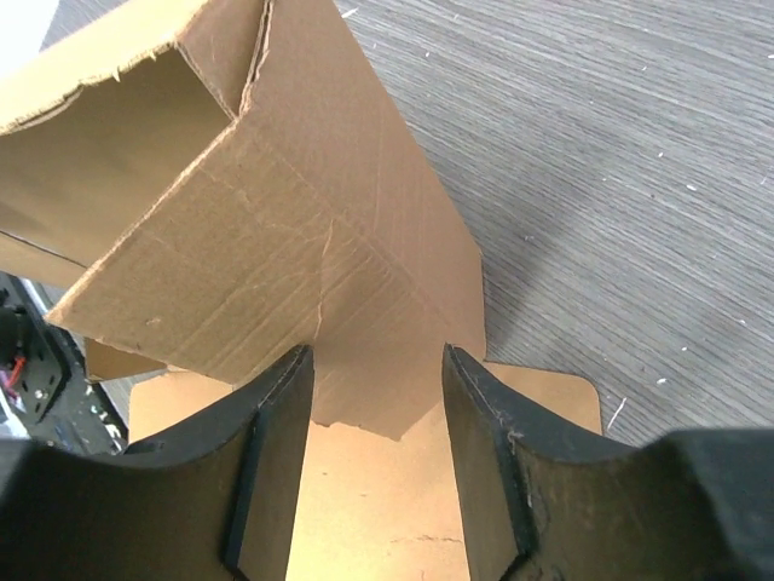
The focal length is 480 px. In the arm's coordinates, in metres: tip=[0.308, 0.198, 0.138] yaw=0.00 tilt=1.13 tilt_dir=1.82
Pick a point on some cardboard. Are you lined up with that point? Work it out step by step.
Cardboard: at (377, 517)
Where the gripper would land, going straight down: (423, 359)
Error right in the image ≈ -0.067 m
Error up in the image ≈ -0.085 m
Image right, in the arm's axes = (cos(yaw), sin(yaw)) = (cos(0.00), sin(0.00)) = (1.000, 0.000)
Image up, in the arm's axes = (-sin(yaw), cos(yaw)) = (0.000, 1.000)
Move = error right × image right + error up × image up = -0.067 × (1.000, 0.000) + (-0.085) × (0.000, 1.000) = (-0.067, -0.085) m
Target = tip + move = (0.308, 0.198) + (-0.067, -0.085) = (0.241, 0.113) m
Length of the move = √((-0.067)² + (-0.085)²) = 0.108 m
Lined up (within 0.02 m)? 0.108 ≥ 0.02, so no
